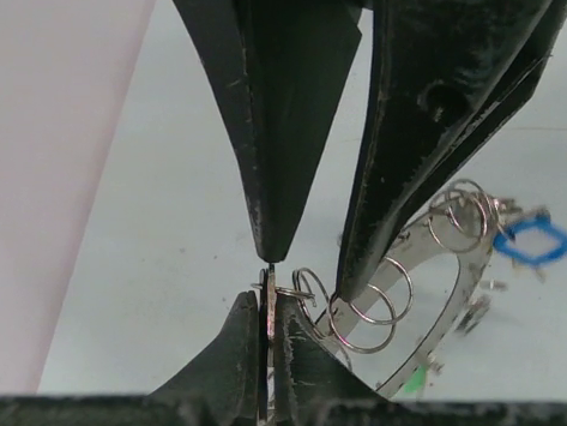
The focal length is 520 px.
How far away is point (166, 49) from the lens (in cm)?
67.7

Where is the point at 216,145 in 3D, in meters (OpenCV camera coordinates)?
(-0.075, -0.074, 0.576)

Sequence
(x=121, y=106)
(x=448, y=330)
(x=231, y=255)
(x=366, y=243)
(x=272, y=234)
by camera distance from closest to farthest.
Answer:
(x=366, y=243), (x=272, y=234), (x=448, y=330), (x=231, y=255), (x=121, y=106)

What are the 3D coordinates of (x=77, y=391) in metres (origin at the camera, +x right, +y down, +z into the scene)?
(-0.251, 0.217, 0.610)

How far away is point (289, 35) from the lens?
0.374 ft

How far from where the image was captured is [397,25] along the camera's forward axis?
8.0 centimetres

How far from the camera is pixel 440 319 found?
14.50 inches

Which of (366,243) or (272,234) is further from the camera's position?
(272,234)

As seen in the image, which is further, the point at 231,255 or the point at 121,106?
the point at 121,106

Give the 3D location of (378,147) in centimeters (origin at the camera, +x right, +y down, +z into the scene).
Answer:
(1.9, -1.3, 10.3)

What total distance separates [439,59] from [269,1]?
0.04m

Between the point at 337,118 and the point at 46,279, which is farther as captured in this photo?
the point at 46,279

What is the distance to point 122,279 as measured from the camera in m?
0.61

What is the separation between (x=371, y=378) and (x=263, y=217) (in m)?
0.30

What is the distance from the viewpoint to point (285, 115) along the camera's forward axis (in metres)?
0.13

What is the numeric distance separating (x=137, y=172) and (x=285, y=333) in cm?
57.5

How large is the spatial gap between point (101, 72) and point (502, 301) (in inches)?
22.37

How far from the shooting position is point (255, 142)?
122 millimetres

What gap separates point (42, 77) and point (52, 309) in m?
0.29

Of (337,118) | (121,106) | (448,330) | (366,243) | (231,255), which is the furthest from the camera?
(121,106)

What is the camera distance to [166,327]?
54.9 centimetres

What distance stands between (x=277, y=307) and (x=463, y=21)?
79 millimetres

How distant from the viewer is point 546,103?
38.2 centimetres
